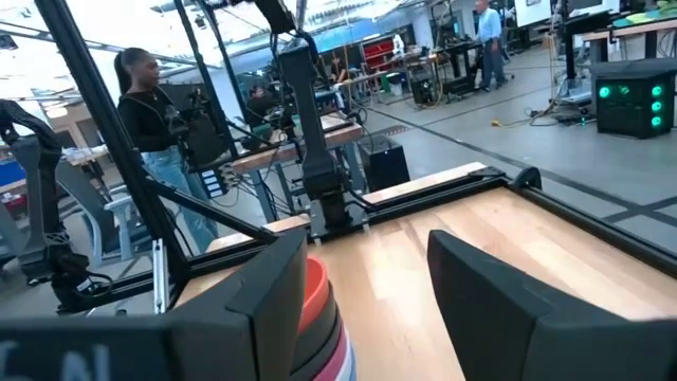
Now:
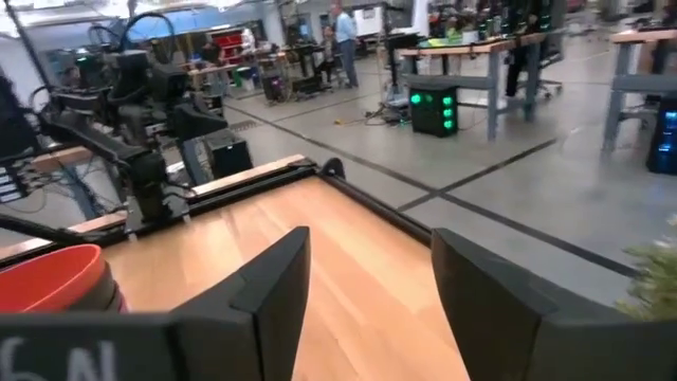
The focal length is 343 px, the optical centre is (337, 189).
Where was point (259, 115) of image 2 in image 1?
[409, 120]
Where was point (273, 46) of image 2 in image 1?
[423, 48]
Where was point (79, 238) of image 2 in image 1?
[275, 238]
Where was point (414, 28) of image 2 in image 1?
[603, 5]
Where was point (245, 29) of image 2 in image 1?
[396, 35]
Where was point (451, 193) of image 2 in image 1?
[663, 211]
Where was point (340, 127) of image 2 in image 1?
[498, 129]
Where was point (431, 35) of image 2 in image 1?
[624, 11]
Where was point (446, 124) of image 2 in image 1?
[654, 121]
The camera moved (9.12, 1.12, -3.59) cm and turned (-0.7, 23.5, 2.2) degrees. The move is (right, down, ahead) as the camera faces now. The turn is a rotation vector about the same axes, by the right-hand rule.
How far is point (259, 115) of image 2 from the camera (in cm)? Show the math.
Match in image 1: (409, 120)
Lens distortion: small
Corrected for the turn = (409, 120) rotated by (0.7, -23.5, -2.2) degrees = (264, 116)
Parallax in x = 264 - 259 = 5 px, too small to triangulate
Estimated depth ≈ 542.9 cm
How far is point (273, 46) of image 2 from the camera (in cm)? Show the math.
Match in image 1: (423, 48)
Lens distortion: small
Corrected for the turn = (423, 48) rotated by (0.7, -23.5, -2.2) degrees = (275, 45)
Parallax in x = 275 - 273 = 2 px, too small to triangulate
Estimated depth ≈ 539.2 cm
